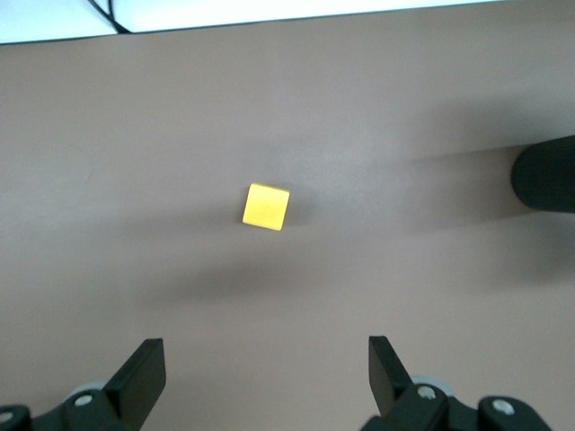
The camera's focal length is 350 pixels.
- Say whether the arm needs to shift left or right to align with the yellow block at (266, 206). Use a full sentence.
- To bring the tool in line with the yellow block at (266, 206), nudge it left.
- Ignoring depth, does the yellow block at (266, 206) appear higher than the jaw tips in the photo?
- Yes.
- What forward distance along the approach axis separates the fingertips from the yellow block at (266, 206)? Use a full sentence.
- Along where the gripper points, the separation between its tips and the yellow block at (266, 206) is 28 centimeters.
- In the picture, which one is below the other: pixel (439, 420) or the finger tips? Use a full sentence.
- In the picture, pixel (439, 420) is below the finger tips.
